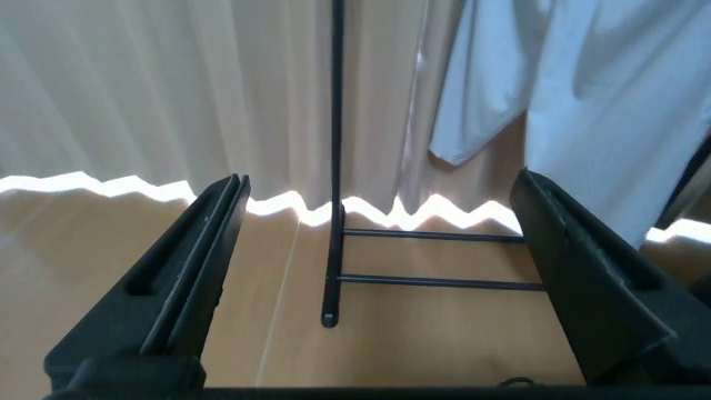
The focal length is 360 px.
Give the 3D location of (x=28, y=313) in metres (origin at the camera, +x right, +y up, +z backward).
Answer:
(-0.798, -0.286, -0.888)

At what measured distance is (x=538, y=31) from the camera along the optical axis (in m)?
0.644

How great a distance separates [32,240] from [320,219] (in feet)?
2.752

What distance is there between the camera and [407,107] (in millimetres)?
876

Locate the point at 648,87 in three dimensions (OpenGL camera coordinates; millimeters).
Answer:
(392, 147, -478)

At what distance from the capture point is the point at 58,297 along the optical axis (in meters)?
0.920

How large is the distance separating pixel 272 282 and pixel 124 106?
2.006 feet

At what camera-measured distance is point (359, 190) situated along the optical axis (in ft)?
3.679

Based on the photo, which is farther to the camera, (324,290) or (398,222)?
(398,222)

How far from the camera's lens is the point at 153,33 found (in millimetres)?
818

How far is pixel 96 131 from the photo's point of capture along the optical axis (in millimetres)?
1032

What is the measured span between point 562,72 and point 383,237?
622mm

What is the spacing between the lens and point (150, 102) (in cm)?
94.9

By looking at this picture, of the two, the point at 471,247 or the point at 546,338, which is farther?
the point at 471,247

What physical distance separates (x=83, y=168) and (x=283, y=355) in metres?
0.879

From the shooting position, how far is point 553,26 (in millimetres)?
582

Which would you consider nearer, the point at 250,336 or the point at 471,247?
the point at 250,336

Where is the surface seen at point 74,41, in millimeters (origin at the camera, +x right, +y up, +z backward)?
(-651, 367, -847)

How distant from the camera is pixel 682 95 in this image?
0.449 m

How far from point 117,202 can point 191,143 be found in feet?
1.245

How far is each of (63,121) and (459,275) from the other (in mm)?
1172
